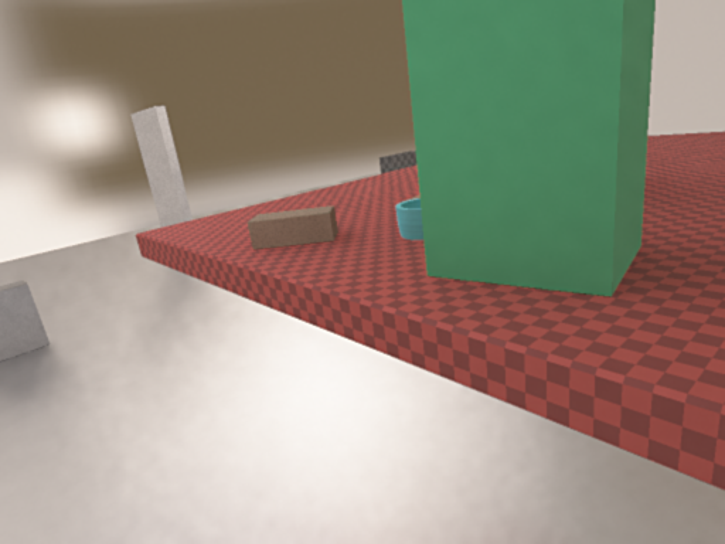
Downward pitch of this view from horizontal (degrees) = 18
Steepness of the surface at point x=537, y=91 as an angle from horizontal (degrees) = 90
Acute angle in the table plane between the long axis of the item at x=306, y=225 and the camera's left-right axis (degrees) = 4
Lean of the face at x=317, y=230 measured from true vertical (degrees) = 0
